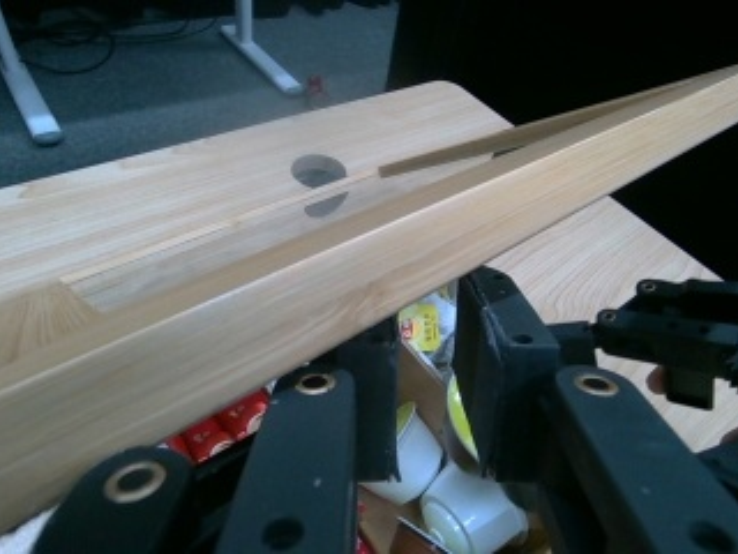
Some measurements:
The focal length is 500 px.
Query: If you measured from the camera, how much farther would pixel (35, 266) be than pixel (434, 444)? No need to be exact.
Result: Approximately 8 centimeters
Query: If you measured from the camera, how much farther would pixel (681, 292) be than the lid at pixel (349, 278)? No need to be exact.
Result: Approximately 12 centimeters
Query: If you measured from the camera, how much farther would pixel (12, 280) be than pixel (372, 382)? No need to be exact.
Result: Approximately 25 centimeters
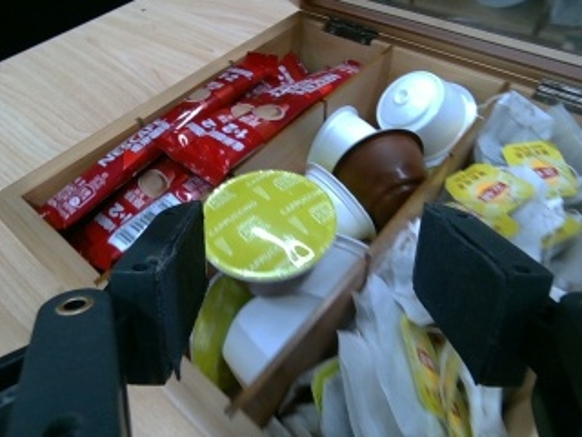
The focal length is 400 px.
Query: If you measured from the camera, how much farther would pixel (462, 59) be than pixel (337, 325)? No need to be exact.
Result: Approximately 7 centimeters
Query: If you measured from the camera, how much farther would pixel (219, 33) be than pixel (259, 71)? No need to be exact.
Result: Approximately 19 centimeters
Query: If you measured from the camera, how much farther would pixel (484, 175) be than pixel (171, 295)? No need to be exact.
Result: Approximately 12 centimeters
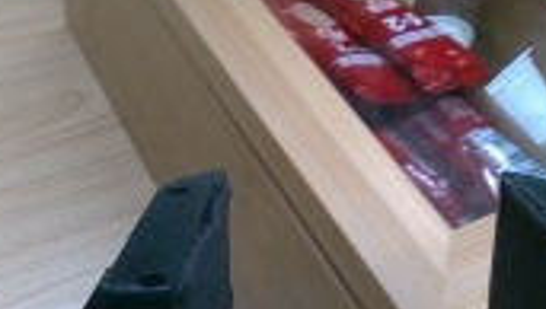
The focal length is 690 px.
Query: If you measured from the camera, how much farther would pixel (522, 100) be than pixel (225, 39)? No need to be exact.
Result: Approximately 6 centimeters
